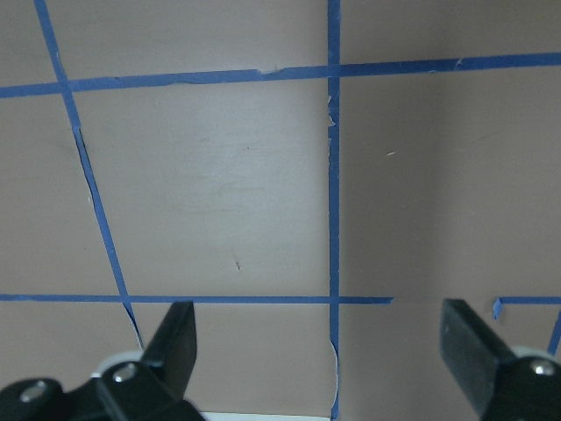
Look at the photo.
Input: Quick one: the spot at pixel (119,340) or the spot at pixel (88,220), which is farther out from the camera?
Output: the spot at pixel (119,340)
Input: Judging by depth only, is the spot at pixel (238,258) nearer to the viewer than the spot at pixel (40,27)?
Output: no
Input: Estimate the distance between the camera and the spot at pixel (397,400).
Output: 50.5cm
Input: The spot at pixel (246,49) — depth?
Output: 33.8cm
